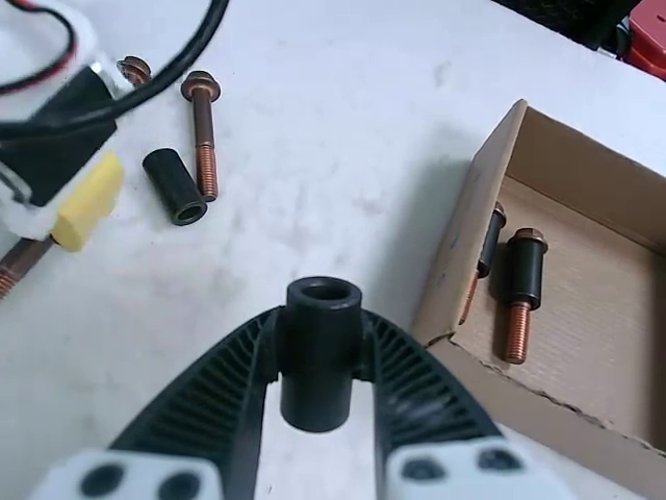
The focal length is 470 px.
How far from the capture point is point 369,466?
7.70 inches

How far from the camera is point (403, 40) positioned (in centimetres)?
34.5

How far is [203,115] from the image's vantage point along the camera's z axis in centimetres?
25.0

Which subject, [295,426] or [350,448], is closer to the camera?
[295,426]

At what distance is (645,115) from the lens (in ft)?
1.247

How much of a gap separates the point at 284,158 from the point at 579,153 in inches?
6.49

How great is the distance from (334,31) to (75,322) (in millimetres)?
250

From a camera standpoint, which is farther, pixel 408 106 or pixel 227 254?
pixel 408 106

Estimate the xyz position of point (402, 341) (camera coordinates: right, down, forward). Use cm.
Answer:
(1.5, 2.2, 11.5)

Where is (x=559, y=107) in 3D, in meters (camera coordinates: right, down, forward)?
(0.163, -0.107, 0.353)

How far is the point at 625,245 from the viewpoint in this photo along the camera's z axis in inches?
11.64

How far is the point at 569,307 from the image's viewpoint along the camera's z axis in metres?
0.263

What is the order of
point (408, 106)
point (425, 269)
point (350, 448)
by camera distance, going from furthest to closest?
1. point (408, 106)
2. point (425, 269)
3. point (350, 448)

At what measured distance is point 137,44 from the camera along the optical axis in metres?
0.277

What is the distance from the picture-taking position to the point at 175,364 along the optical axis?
19.5cm

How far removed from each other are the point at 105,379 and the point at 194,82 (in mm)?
157

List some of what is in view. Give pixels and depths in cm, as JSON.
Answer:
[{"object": "sleeve", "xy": [317, 383], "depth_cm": 12.3}]

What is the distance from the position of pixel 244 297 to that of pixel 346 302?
0.357 ft
